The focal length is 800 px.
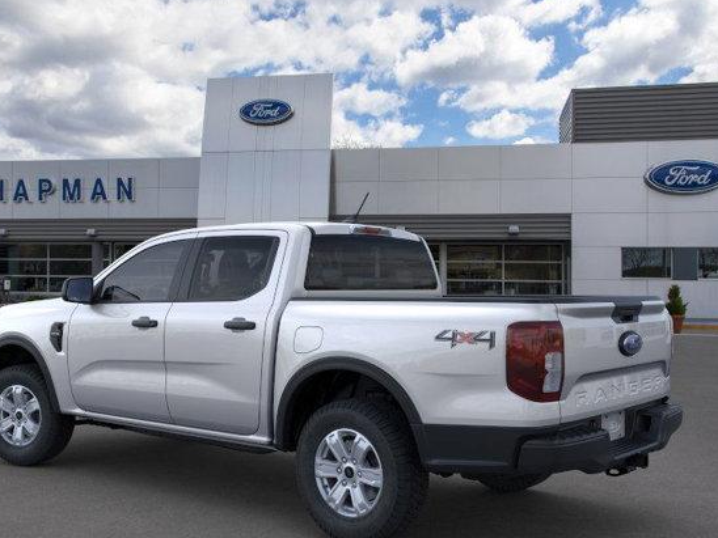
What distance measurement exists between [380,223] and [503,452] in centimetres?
2451

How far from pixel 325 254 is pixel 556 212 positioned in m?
22.7

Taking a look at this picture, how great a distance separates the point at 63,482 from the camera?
570 centimetres

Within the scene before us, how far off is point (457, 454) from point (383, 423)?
461 mm

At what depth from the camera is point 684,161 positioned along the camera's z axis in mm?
25903

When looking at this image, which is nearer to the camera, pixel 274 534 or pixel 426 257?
pixel 274 534

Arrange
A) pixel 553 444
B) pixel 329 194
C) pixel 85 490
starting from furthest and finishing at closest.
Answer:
pixel 329 194 → pixel 85 490 → pixel 553 444

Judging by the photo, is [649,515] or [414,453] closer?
[414,453]

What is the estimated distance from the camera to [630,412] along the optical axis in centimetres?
452

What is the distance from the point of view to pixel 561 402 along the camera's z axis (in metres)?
3.97

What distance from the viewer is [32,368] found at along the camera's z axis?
20.6ft

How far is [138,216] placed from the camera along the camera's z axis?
30284mm

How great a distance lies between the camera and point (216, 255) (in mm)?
5414

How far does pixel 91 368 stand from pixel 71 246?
28514 millimetres

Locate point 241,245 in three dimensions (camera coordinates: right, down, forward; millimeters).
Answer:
(-786, -158, 5324)

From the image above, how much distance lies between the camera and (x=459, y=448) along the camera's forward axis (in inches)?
159

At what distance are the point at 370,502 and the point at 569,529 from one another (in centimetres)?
132

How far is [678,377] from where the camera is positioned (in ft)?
40.0

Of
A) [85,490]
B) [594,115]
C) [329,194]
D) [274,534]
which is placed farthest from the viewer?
[594,115]

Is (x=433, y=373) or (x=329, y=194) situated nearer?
(x=433, y=373)

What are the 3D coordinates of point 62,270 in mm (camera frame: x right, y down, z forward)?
(-12304, 53, 32719)

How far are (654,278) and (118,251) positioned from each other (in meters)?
20.4

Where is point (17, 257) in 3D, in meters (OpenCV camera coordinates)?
(-14.35, -0.50, 33.14)
